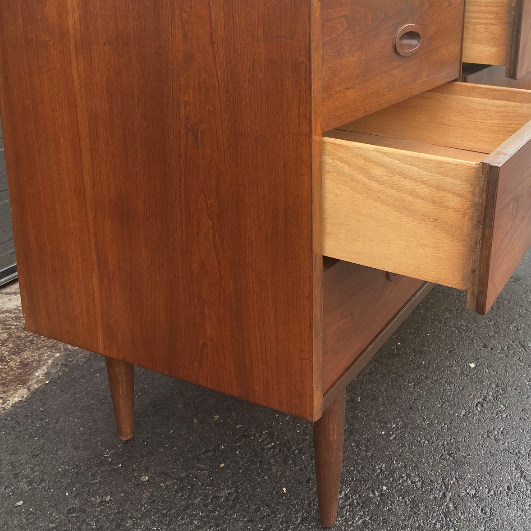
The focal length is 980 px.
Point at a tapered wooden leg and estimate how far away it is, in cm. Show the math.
Pixel: (329, 457)
Opposite edges: (325, 525), (345, 390)
Span in the image = sqrt((345 - 325)^2 + (525 - 390)^2) = 136 px
Physical span ≈ 18.7 cm
Distance = focal length * physical span / span in the image = 980 * 18.7 / 136 = 134.8 cm
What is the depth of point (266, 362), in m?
1.252
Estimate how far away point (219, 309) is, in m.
1.261
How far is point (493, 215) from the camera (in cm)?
111.1
